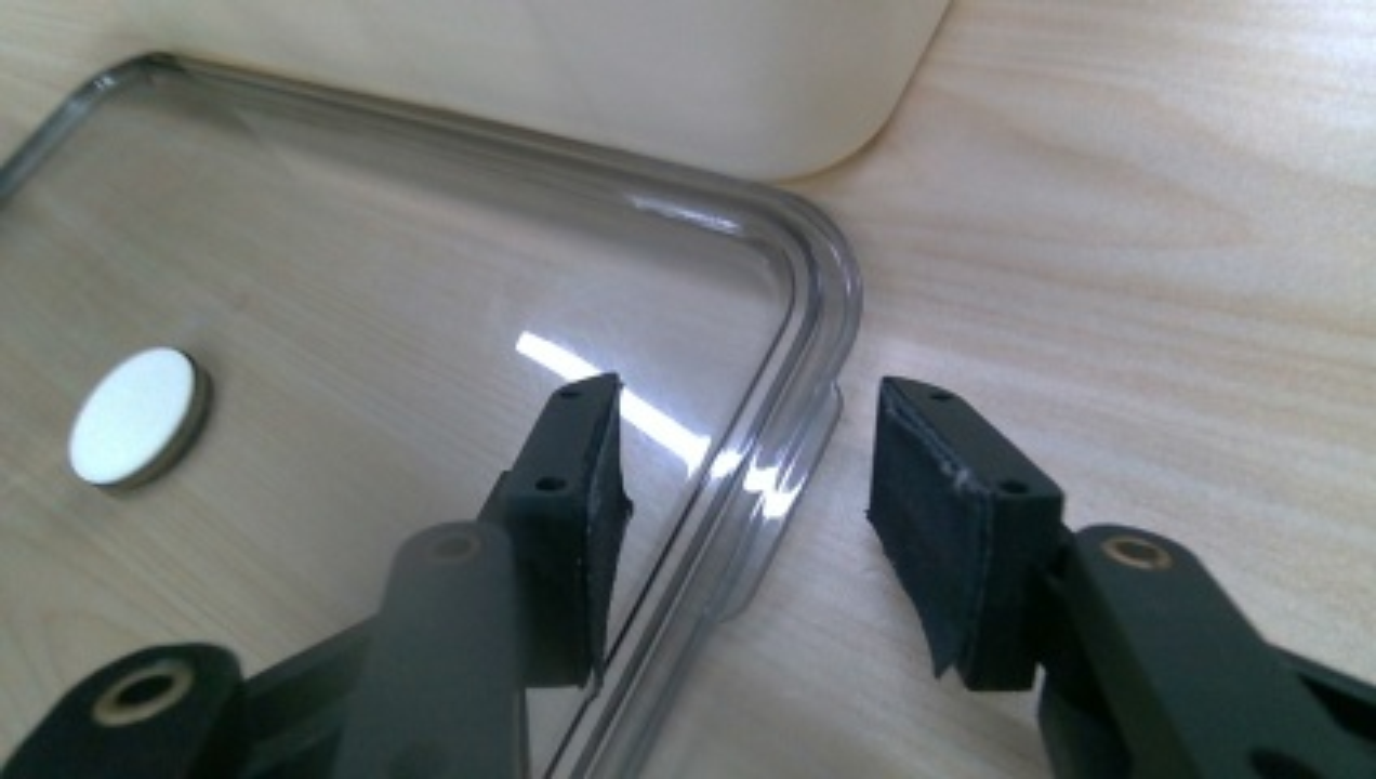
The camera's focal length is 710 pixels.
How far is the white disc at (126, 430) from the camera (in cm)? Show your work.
Actual span ≈ 3.6 cm
Edges: (81, 476), (196, 361)
Span in the image = √((196 − 81)² + (476 − 361)²) = 163 px
Distance = focal length × actual span ÷ span in the image = 710 × 3.6 ÷ 163 = 15.7 cm
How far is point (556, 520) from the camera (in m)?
0.07
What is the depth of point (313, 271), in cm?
18.0
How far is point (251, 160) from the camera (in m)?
0.21
